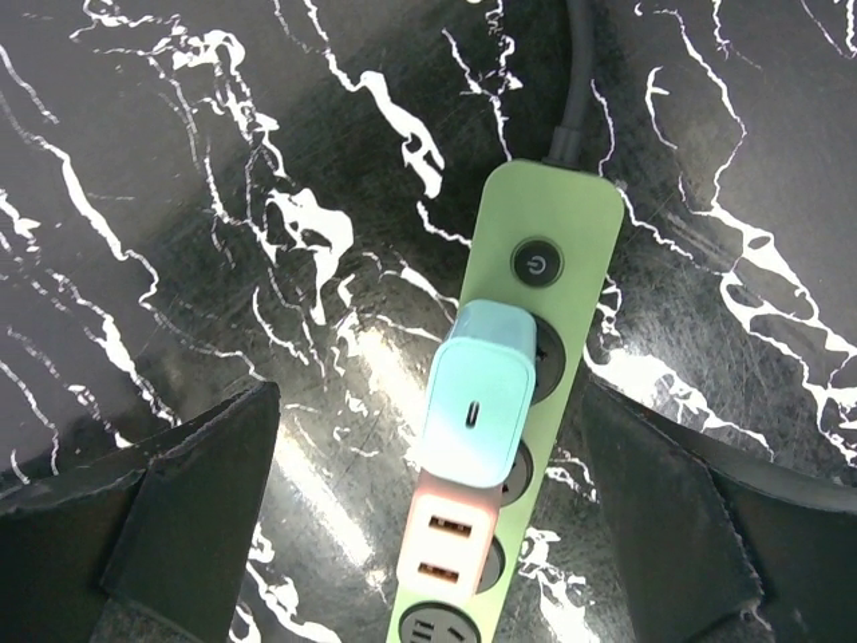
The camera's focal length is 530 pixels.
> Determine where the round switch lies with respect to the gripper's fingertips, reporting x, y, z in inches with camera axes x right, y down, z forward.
(1.4, -1.6, 0.9)
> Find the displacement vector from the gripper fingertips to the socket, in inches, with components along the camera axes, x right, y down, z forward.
(1.5, -2.2, 0.8)
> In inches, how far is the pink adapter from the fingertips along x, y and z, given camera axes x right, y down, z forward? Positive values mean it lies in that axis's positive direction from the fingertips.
(0.2, 1.9, 0.3)
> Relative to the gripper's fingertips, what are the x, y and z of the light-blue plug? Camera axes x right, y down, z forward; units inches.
(0.5, 0.1, -0.2)
